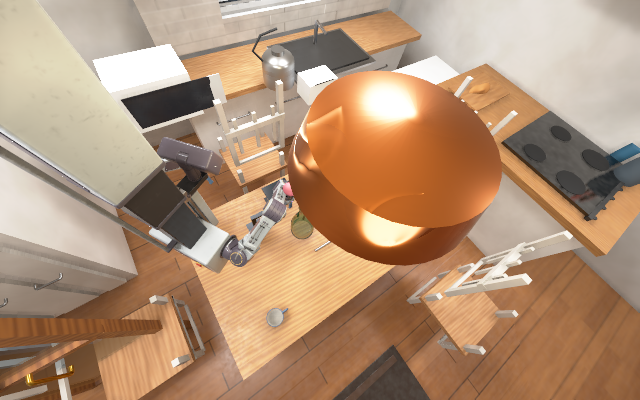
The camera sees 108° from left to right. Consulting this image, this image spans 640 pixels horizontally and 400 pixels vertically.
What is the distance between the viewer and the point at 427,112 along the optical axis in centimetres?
49.7

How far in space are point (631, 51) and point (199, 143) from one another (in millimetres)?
3886

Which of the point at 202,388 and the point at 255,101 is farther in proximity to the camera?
the point at 255,101

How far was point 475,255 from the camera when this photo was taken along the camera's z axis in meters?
2.501

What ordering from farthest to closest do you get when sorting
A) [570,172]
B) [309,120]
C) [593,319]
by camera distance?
[593,319], [570,172], [309,120]

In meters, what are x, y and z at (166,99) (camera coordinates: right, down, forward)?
(-0.972, -0.636, 1.489)

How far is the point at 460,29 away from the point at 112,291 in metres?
4.274

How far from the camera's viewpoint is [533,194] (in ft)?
5.955

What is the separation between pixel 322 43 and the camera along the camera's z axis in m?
2.273

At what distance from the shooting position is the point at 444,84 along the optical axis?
228.4cm

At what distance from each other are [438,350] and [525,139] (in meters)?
1.961

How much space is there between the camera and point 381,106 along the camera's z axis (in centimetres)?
50.1

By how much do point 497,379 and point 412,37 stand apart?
11.174ft

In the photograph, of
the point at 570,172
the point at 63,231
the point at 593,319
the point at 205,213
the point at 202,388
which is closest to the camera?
the point at 205,213

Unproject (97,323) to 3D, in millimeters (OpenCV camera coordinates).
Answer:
(-937, 520, 991)

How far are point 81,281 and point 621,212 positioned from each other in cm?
398.1

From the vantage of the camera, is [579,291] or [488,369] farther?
[579,291]

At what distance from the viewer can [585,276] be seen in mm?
2540

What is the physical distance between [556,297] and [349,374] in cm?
226.3

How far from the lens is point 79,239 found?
155.2 cm

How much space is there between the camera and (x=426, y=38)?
2954mm

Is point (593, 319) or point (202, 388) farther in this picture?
point (593, 319)

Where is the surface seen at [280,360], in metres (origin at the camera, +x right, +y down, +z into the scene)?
(-0.316, 1.284, 1.882)
